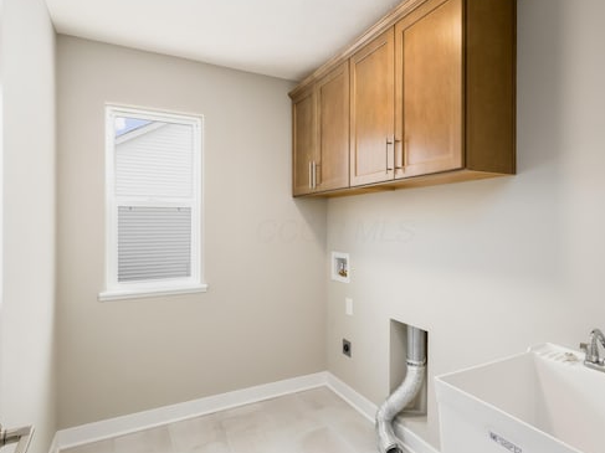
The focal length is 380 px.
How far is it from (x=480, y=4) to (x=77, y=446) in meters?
3.33

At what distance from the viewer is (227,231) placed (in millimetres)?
2974

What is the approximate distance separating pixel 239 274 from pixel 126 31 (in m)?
1.77

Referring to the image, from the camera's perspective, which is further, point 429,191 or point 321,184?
point 321,184

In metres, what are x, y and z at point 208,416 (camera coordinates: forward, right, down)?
(2.84, -0.68, 1.39)

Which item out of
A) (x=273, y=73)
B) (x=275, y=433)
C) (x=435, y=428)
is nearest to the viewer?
(x=435, y=428)

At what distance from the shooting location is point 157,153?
2.87m

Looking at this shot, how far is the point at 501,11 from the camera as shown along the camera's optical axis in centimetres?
160

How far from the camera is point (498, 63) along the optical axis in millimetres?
1604

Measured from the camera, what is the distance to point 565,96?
1455 millimetres

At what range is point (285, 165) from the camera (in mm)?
3168

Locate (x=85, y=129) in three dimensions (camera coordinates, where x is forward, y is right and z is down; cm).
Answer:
(258, -138, -62)

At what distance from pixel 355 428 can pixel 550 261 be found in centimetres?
176

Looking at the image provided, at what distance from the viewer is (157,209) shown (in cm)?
287

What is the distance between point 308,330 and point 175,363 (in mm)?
1061

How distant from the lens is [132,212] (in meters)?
2.79

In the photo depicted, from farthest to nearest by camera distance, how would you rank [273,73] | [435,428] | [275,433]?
[273,73], [275,433], [435,428]

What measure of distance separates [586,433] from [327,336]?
2189 mm

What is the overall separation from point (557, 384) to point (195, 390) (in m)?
2.38

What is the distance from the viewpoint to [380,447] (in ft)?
7.38

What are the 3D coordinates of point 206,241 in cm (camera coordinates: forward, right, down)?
(291, -70, 11)

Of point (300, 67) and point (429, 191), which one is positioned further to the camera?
point (300, 67)

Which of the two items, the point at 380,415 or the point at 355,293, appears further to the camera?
the point at 355,293
